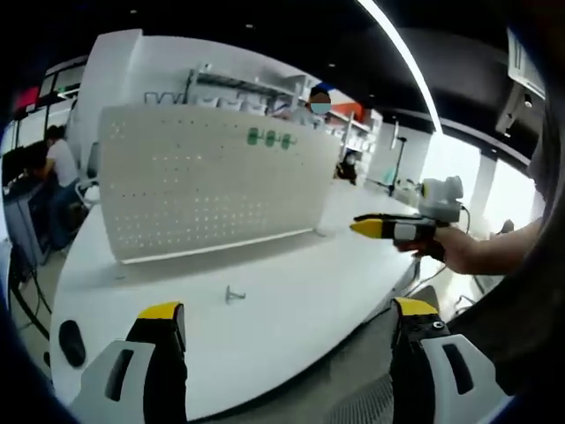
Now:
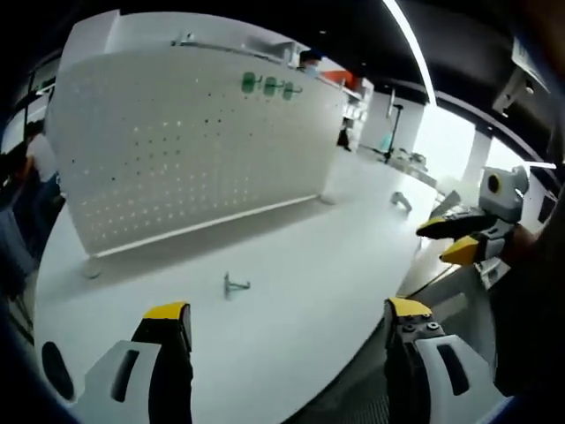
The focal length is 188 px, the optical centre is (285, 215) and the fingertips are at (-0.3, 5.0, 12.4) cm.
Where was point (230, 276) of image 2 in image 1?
[231, 287]
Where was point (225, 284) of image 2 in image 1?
[226, 294]
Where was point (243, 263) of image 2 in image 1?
[245, 279]
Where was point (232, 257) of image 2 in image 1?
[237, 274]
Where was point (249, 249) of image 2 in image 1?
[249, 270]
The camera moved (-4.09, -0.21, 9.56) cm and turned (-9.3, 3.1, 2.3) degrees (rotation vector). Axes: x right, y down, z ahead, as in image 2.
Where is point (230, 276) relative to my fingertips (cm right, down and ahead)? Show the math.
Same point in image 1: (231, 287)
Lens distortion: too large to triangulate
Estimated depth ≈ 30.4 cm
Right of the camera ≈ -9.4 cm
Down from the camera ≈ 10.4 cm
From the fingertips = (right, down, depth) - fingertips = (-9.4, 10.4, 30.4) - (-0.3, 5.0, 12.4) = (-9.1, 5.4, 18.0) cm
Between the fingers? no
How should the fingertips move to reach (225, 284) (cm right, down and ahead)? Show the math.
Same point in image 1: (226, 294)
Lens distortion: too large to triangulate
Estimated depth ≈ 27.9 cm
Right of the camera ≈ -9.7 cm
Down from the camera ≈ 11.2 cm
From the fingertips = (right, down, depth) - fingertips = (-9.7, 11.2, 27.9) - (-0.3, 5.0, 12.4) = (-9.4, 6.2, 15.5) cm
Between the fingers? no
